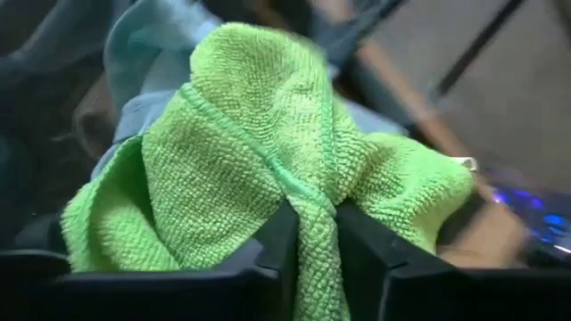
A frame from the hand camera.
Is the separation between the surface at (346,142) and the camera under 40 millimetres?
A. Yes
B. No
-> B
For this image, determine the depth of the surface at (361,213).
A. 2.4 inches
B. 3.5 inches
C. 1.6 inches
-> B
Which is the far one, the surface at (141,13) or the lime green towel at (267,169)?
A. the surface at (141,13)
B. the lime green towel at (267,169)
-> A
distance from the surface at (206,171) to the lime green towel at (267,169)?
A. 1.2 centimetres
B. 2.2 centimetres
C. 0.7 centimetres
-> B
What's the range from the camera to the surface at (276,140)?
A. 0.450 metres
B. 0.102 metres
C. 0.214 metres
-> B
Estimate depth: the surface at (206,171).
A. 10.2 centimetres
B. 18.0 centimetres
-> A
